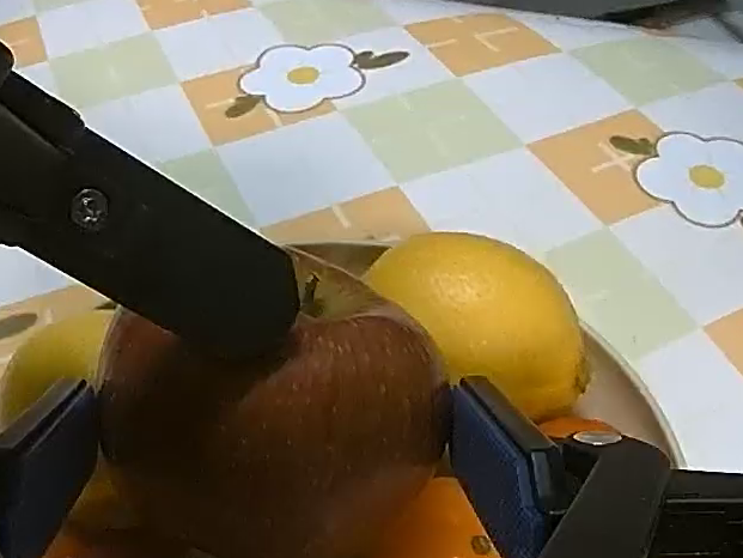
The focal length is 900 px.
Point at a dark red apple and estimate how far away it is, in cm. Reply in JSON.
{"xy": [270, 465], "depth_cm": 13.0}
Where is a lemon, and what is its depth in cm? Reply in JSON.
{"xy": [491, 308], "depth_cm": 20.9}
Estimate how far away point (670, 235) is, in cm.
29.1
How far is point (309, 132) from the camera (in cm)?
36.5
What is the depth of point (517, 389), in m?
0.20
